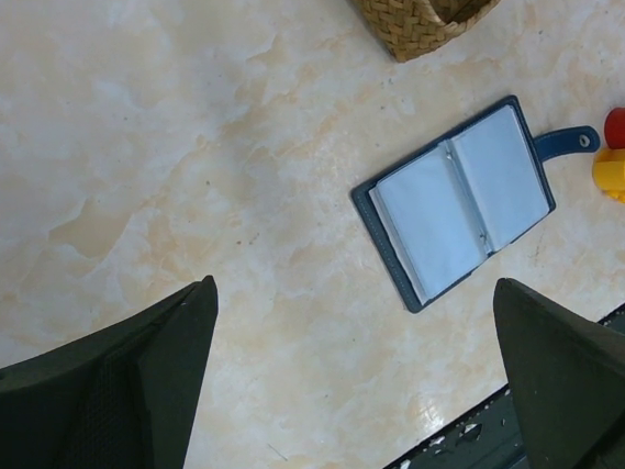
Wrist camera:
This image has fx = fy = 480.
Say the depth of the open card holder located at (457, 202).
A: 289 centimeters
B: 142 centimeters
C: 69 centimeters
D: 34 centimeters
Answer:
D
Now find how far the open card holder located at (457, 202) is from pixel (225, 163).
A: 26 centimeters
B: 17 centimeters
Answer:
B
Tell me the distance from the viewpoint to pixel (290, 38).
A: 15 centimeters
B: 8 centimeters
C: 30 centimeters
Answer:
C
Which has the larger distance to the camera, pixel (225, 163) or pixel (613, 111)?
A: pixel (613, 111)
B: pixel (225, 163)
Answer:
A
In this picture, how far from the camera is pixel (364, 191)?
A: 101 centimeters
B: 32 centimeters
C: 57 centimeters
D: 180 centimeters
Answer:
B
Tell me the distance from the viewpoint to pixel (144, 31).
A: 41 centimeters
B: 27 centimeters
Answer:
B
